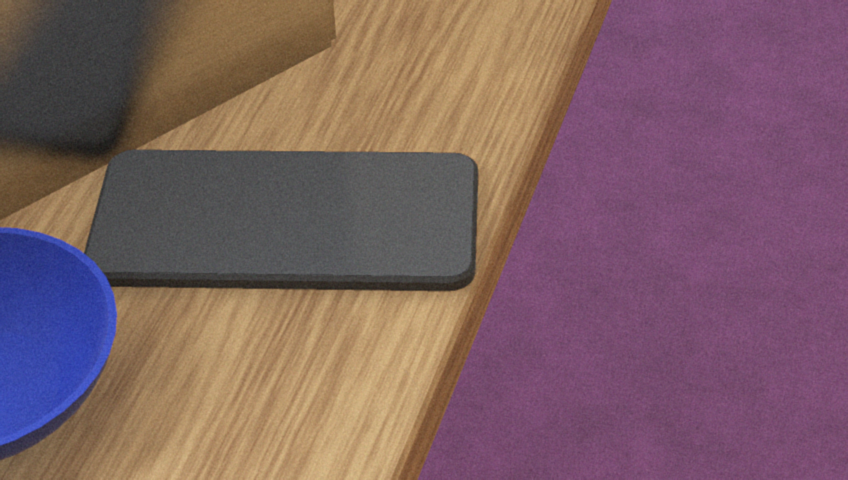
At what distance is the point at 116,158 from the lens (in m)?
0.697

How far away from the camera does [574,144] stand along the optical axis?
1.881 meters

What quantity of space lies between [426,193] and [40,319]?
16.5 cm

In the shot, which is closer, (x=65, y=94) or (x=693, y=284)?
(x=65, y=94)

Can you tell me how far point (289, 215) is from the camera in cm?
66.9

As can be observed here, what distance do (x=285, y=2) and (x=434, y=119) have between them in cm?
8.5

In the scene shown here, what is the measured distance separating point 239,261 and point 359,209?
0.055 m

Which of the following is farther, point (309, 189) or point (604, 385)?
point (604, 385)

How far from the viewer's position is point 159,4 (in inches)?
26.65

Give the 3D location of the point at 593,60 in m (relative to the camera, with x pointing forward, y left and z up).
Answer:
(1.989, -0.208, 0.220)

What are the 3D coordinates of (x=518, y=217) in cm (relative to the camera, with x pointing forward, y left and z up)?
(70.4, -4.1, 1.0)

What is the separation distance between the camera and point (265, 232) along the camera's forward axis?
0.663 meters

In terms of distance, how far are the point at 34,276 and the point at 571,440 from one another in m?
1.007

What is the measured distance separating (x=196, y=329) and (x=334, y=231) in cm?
7.0

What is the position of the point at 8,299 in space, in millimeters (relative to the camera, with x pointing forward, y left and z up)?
(635, 162, -23)

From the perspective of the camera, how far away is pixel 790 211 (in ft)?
5.883

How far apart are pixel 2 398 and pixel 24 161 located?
0.113m

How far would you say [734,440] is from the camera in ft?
5.156

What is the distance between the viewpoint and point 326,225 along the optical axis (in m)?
0.665

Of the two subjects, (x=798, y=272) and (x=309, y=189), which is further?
(x=798, y=272)

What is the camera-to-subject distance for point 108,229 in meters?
0.666
